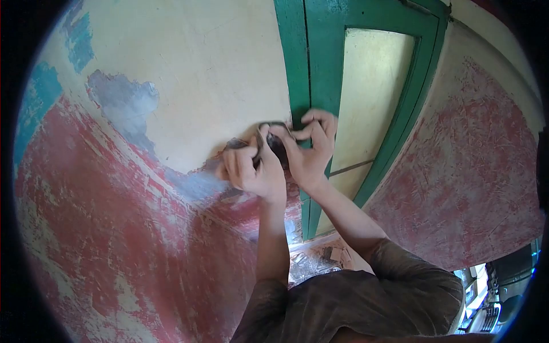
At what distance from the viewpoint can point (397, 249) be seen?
285mm

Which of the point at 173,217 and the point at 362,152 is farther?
the point at 362,152

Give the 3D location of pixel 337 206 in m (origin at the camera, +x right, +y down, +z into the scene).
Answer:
(0.110, 0.068, 0.334)

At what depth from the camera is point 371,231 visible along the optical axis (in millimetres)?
350

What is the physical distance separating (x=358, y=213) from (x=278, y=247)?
0.188 m

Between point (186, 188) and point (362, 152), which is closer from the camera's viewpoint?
point (186, 188)

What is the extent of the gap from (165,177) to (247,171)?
0.192m

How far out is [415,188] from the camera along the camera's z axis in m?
0.525

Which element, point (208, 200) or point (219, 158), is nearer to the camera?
point (219, 158)

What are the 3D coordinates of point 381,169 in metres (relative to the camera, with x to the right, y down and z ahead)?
(0.405, -0.008, 0.633)

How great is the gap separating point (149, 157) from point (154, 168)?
3.0cm

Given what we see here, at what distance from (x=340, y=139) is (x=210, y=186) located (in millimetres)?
324

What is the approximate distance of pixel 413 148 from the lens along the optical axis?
0.488m

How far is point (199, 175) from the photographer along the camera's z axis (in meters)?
0.333

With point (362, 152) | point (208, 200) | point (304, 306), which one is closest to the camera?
point (304, 306)

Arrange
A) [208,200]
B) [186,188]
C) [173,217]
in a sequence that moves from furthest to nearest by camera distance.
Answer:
[208,200]
[186,188]
[173,217]

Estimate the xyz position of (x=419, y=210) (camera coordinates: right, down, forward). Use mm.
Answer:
(547, 154, 527)

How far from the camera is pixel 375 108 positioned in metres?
0.347

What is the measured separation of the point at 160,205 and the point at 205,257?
180 mm

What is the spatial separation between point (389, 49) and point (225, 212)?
0.583m

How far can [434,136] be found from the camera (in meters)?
0.373

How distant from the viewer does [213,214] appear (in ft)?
1.591

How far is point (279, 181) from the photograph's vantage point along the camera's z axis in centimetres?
30.7
